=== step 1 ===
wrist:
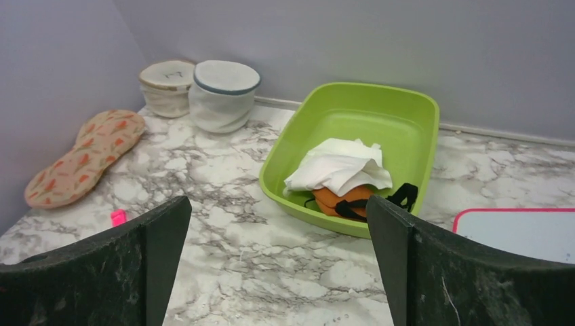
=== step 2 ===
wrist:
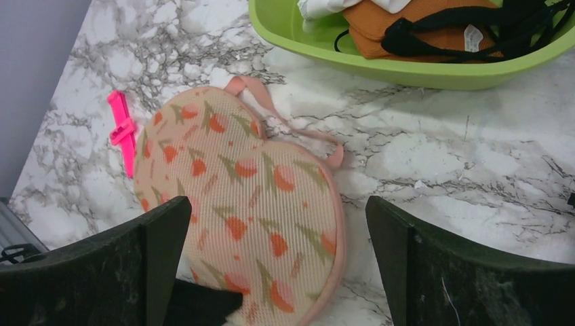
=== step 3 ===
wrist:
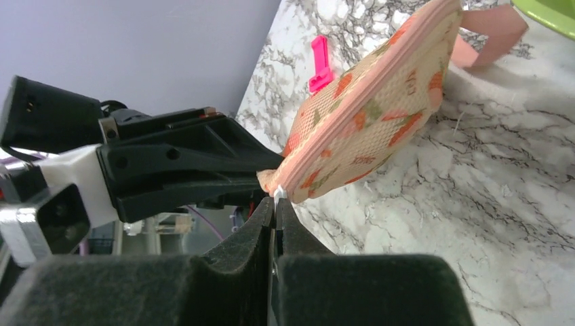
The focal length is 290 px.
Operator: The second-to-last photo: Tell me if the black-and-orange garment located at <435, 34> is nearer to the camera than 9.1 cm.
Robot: No.
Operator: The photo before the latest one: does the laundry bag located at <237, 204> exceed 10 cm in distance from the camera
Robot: Yes.
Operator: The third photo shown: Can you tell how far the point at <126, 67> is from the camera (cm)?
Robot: 67.3
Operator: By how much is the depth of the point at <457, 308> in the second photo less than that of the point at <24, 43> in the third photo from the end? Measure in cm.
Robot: 56.6
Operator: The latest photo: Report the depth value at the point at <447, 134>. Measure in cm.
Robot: 30.2
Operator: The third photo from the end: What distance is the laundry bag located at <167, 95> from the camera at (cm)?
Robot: 76.9
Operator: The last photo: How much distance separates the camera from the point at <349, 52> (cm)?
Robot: 44.7
